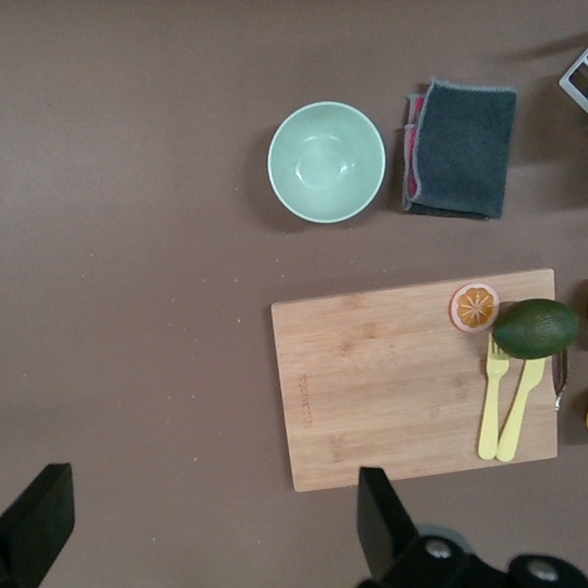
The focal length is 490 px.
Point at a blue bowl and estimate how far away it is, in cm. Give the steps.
Pixel: (328, 150)
Edges: (326, 101), (326, 222)
Size in the image = 222 - 101 = 121 px
Actual size ≈ 12.1 cm
Depth = focal length * actual size / size in the image = 490 * 12.1 / 121 = 49.0 cm
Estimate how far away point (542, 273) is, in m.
0.553
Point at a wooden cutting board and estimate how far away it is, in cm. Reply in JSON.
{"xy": [383, 380], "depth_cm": 57.1}
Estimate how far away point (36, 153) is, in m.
0.540
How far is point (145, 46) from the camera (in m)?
0.522
